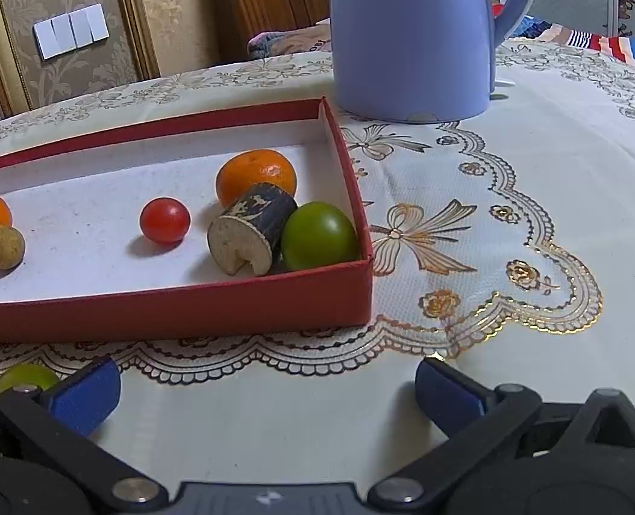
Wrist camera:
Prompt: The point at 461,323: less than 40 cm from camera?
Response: yes

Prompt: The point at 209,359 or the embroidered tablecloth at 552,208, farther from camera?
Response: embroidered tablecloth at 552,208

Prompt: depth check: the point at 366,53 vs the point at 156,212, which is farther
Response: point at 366,53

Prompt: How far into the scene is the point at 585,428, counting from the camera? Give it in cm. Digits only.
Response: 7.0

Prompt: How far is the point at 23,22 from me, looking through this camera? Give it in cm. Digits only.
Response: 72.3

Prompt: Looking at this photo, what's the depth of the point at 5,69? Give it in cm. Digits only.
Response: 72.7

